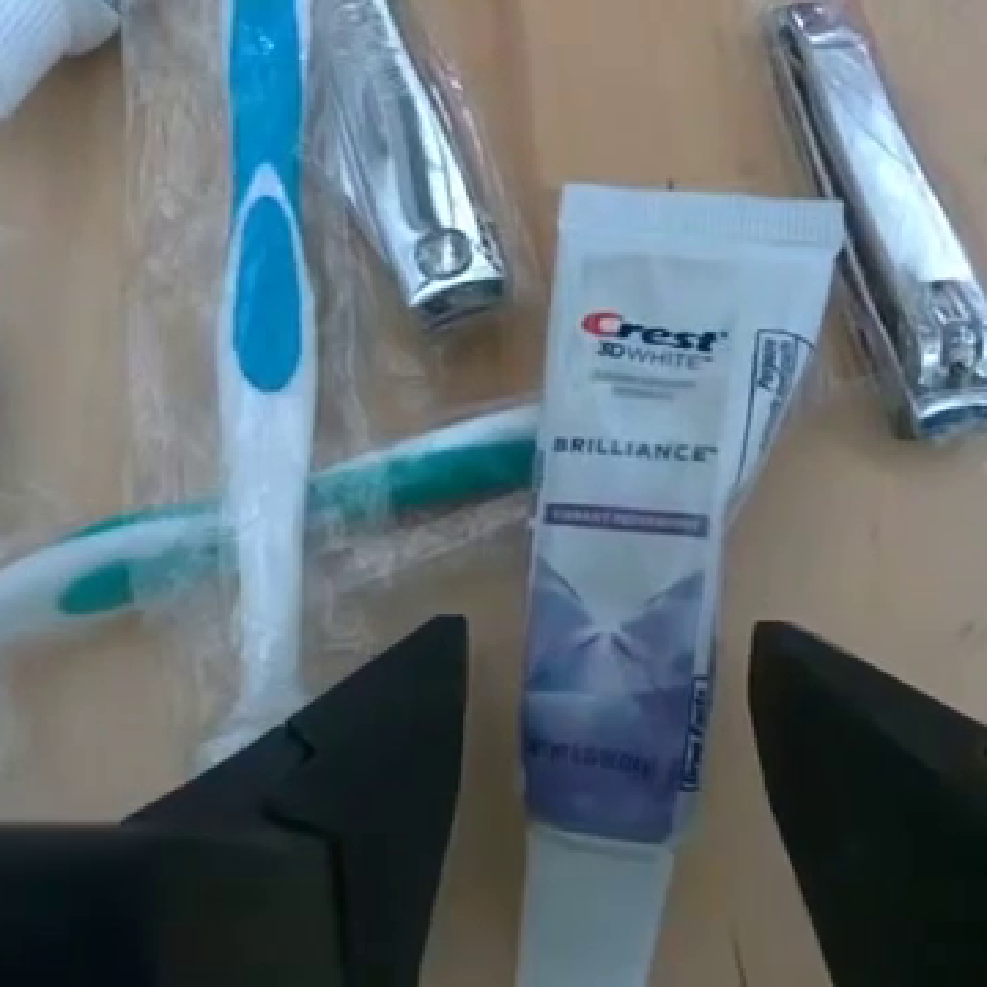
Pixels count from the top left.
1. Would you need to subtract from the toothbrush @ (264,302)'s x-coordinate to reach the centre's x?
No
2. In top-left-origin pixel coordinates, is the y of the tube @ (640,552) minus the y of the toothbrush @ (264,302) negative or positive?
Positive
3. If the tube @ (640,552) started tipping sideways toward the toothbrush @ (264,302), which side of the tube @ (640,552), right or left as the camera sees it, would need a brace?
Left
